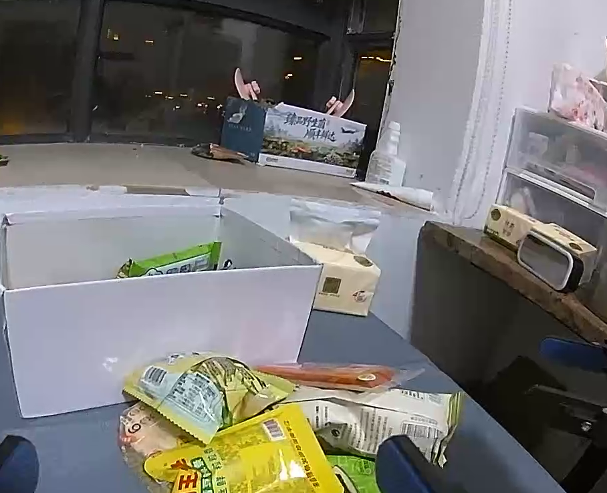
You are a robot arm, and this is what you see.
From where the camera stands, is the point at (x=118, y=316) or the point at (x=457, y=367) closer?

The point at (x=118, y=316).

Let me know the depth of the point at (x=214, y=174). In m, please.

Roughly 0.726 m.

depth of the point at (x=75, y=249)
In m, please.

Roughly 0.425 m.

